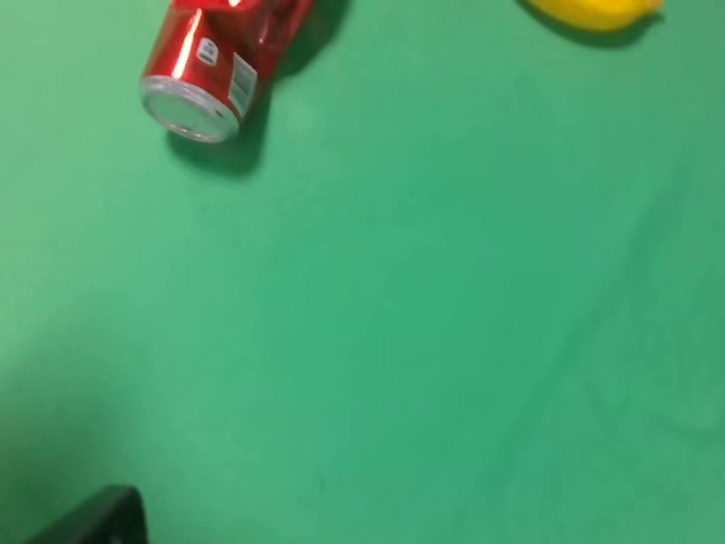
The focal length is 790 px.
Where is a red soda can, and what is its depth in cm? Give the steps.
Location: (218, 51)
Endpoints: (163, 25), (271, 80)
Size in pixels = sqrt((271 - 163)**2 + (80 - 25)**2) = 121 px
Actual size ~ 7.2 cm
Depth = focal length * actual size / size in pixels = 790 * 7.2 / 121 = 47.0 cm
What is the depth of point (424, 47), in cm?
50.0
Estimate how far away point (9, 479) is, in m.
0.43
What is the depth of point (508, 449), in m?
0.43
